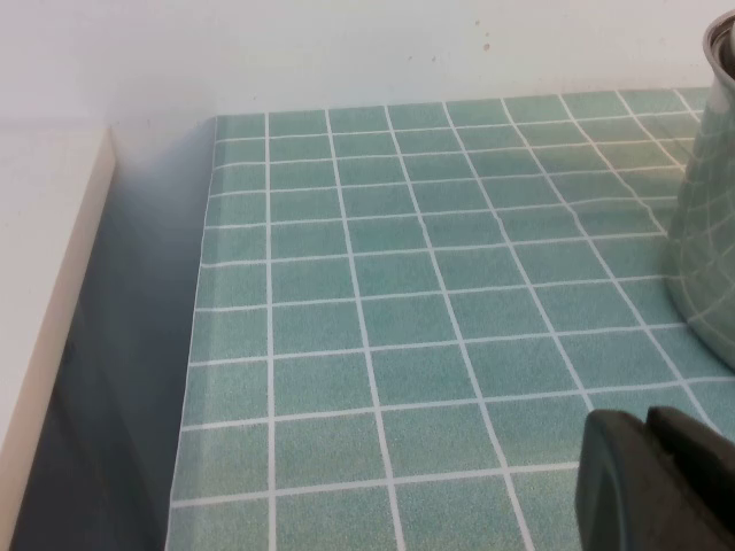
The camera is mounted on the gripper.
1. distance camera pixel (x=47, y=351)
About 38.3 centimetres
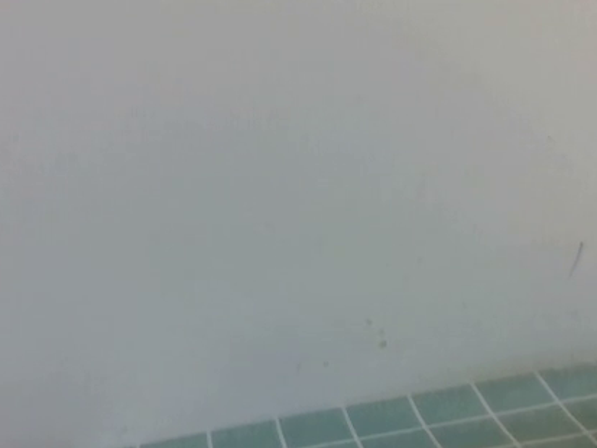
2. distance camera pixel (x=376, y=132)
About 58.1 centimetres
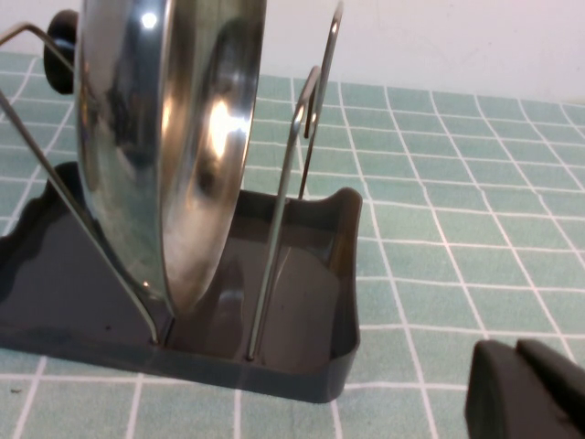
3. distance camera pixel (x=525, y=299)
About 37.9 centimetres
